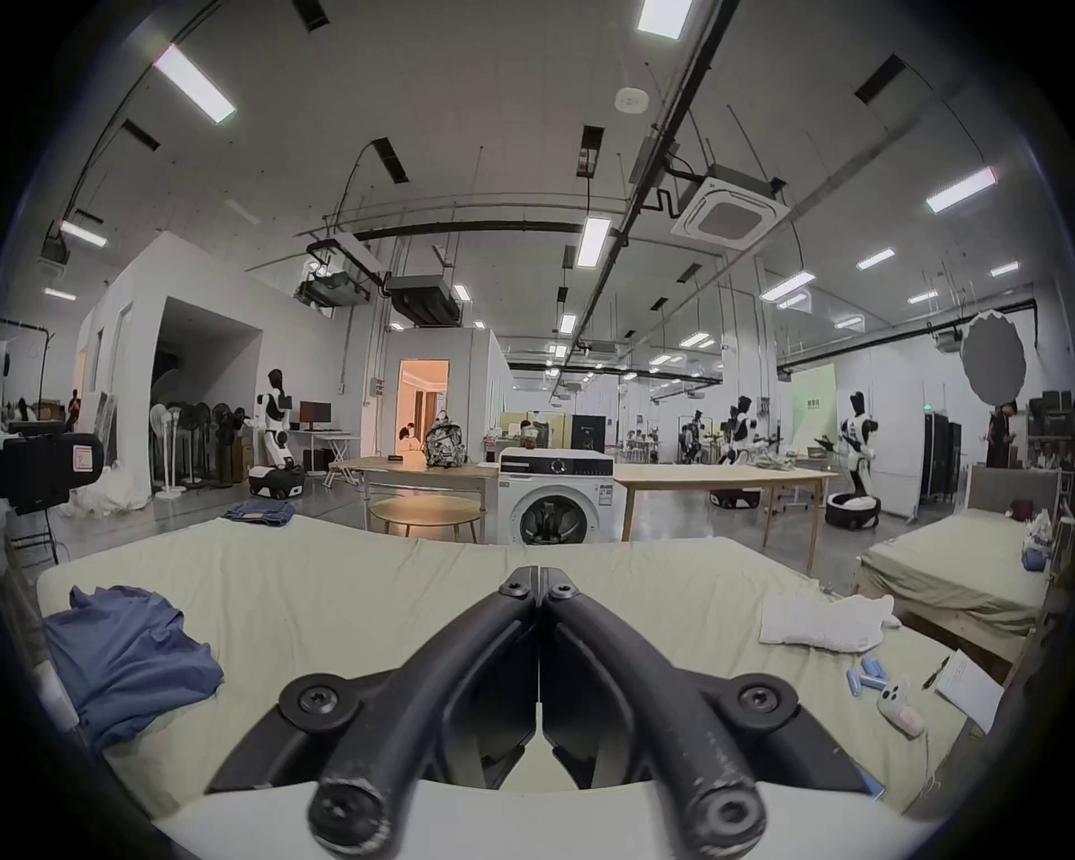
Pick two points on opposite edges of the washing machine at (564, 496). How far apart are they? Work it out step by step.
Actual span ≈ 58.9 cm
Opposite edges: (498, 495), (612, 497)
Apparent span = sqrt((612 - 498)^2 + (497 - 495)^2) = 114 px
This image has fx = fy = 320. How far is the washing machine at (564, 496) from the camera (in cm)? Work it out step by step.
Depth = focal length * actual span / apparent span = 320 * 58.9 / 114 = 165.3 cm
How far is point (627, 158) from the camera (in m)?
3.768
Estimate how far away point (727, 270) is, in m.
5.010
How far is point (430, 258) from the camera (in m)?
7.153
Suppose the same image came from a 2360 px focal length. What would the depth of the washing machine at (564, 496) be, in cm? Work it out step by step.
Depth = focal length * actual span / apparent span = 2360 * 58.9 / 114 = 1219.3 cm
